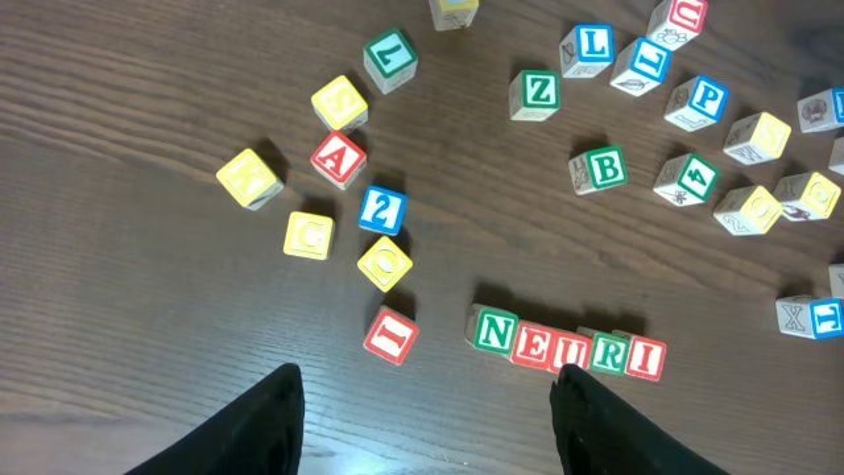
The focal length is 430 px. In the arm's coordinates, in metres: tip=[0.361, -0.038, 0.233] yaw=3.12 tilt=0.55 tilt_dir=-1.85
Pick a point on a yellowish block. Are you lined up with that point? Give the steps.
Yellowish block: pixel (340, 107)
Going straight down, the gripper lands at: (376, 303)
Error right in the picture ≈ -0.029 m
Error up in the picture ≈ 0.141 m
Picture right, in the arm's axes = (cos(yaw), sin(yaw)) = (cos(3.12), sin(3.12)) = (-1.000, 0.022)
Picture up, in the arm's axes = (-sin(yaw), cos(yaw)) = (-0.022, -1.000)
Move = error right · picture right + error up · picture up = -0.029 · (-1.000, 0.022) + 0.141 · (-0.022, -1.000) = (0.026, -0.142) m
Goal = tip + move = (0.361, -0.038) + (0.026, -0.142) = (0.387, -0.180) m
Distance to move = √(0.026² + (-0.142)²) = 0.144 m
Lined up (within 0.02 m)? 0.144 ≥ 0.02, so no
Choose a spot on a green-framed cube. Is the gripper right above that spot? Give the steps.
Green-framed cube: pixel (391, 60)
Going straight down, the gripper lands at: (376, 303)
Error right in the picture ≈ 0.006 m
Error up in the picture ≈ 0.178 m
Picture right, in the arm's axes = (cos(yaw), sin(yaw)) = (cos(3.12), sin(3.12)) = (-1.000, 0.022)
Picture up, in the arm's axes = (-sin(yaw), cos(yaw)) = (-0.022, -1.000)
Move = error right · picture right + error up · picture up = 0.006 · (-1.000, 0.022) + 0.178 · (-0.022, -1.000) = (-0.010, -0.178) m
Goal = tip + move = (0.361, -0.038) + (-0.010, -0.178) = (0.351, -0.216) m
Distance to move = √((-0.010)² + (-0.178)²) = 0.178 m
Lined up (within 0.02 m)? 0.178 ≥ 0.02, so no
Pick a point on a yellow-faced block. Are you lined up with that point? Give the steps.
Yellow-faced block: pixel (385, 264)
Going straight down, the gripper lands at: (376, 303)
Error right in the picture ≈ 0.004 m
Error up in the picture ≈ 0.029 m
Picture right, in the arm's axes = (cos(yaw), sin(yaw)) = (cos(3.12), sin(3.12)) = (-1.000, 0.022)
Picture up, in the arm's axes = (-sin(yaw), cos(yaw)) = (-0.022, -1.000)
Move = error right · picture right + error up · picture up = 0.004 · (-1.000, 0.022) + 0.029 · (-0.022, -1.000) = (-0.005, -0.029) m
Goal = tip + move = (0.361, -0.038) + (-0.005, -0.029) = (0.356, -0.067) m
Distance to move = √((-0.005)² + (-0.029)²) = 0.029 m
Lined up (within 0.02 m)? 0.029 ≥ 0.02, so no
